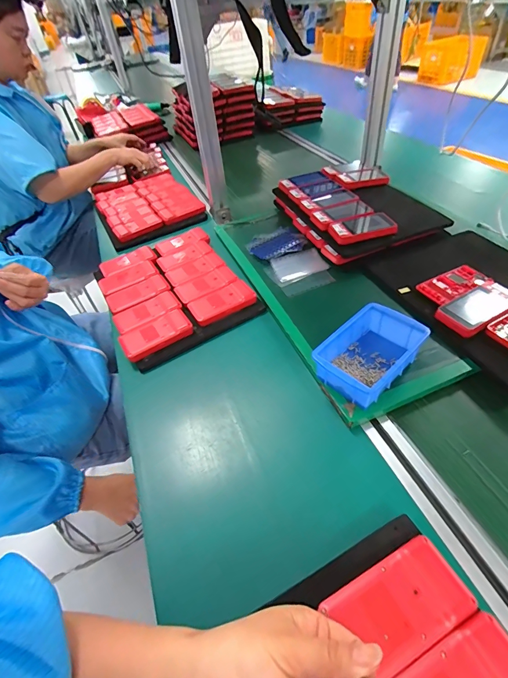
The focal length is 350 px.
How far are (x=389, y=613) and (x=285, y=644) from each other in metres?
0.121

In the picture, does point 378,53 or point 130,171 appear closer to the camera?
point 378,53

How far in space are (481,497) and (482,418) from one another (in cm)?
11.2

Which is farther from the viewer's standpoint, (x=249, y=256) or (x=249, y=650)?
(x=249, y=256)

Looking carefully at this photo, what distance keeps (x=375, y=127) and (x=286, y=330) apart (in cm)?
68.9

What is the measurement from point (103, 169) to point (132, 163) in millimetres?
96

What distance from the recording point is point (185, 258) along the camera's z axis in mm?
767

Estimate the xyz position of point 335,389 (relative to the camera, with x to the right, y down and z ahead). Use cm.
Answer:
(11.4, 7.1, 48.5)

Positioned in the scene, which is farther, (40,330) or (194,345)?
(40,330)

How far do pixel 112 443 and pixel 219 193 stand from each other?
63.4 centimetres

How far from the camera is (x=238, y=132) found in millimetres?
1404

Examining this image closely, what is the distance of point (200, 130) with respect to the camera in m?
0.763

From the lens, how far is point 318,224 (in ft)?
2.378

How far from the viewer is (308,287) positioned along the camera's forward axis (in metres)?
0.668

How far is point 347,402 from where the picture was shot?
47.3 cm

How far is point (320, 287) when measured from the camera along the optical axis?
66.8 cm

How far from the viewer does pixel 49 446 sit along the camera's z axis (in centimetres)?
63.2

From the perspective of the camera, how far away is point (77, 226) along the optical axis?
122.9cm

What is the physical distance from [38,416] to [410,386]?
629 mm

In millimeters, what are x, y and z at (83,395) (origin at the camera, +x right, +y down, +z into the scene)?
(-335, 110, 681)

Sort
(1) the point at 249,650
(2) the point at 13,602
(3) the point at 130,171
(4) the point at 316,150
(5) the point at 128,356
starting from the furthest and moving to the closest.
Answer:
1. (4) the point at 316,150
2. (3) the point at 130,171
3. (5) the point at 128,356
4. (2) the point at 13,602
5. (1) the point at 249,650

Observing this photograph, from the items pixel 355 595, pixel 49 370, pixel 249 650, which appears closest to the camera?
pixel 249 650

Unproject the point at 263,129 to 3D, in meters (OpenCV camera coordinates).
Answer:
(0.040, -0.878, 1.449)
